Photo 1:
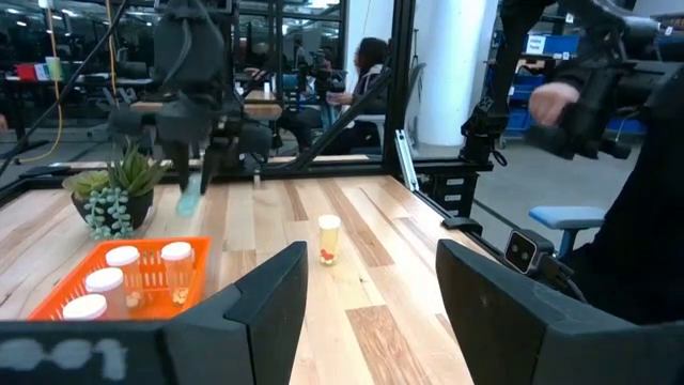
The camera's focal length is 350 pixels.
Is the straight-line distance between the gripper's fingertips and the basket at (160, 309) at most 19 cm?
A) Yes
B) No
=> B) No
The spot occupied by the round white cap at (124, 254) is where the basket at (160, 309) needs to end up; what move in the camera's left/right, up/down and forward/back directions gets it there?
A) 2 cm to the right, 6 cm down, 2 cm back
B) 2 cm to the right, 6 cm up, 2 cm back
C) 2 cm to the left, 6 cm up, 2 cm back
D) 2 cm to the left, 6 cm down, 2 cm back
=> C) 2 cm to the left, 6 cm up, 2 cm back
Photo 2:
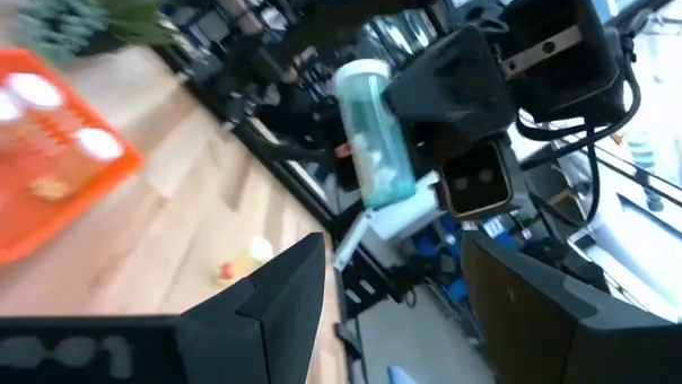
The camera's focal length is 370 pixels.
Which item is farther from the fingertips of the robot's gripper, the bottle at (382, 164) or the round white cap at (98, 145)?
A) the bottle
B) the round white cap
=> B) the round white cap
